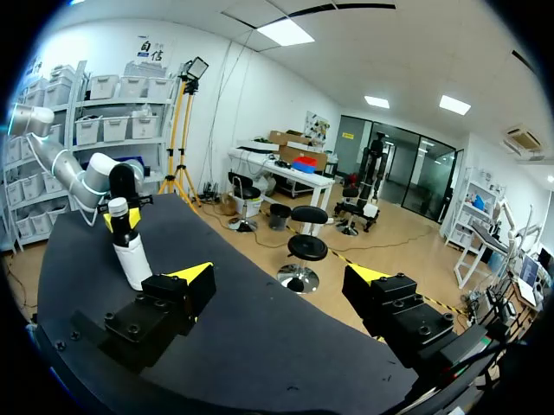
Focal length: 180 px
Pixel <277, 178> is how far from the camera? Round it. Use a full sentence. From where the picture was taken, pixel <277, 178> is about 3.3 m away.
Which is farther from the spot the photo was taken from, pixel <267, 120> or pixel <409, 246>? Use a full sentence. From the camera's viewpoint, the farther of pixel <267, 120> and pixel <409, 246> is pixel <267, 120>.
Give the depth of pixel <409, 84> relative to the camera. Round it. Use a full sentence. The range from the camera to pixel <409, 84> is 1.8 m.
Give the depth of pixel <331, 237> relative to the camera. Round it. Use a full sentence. The range from the camera to pixel <331, 237> is 2.2 m.
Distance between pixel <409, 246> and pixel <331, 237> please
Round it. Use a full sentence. The Euclidean distance from pixel <409, 246> to pixel <331, 237> measures 1.3 m.
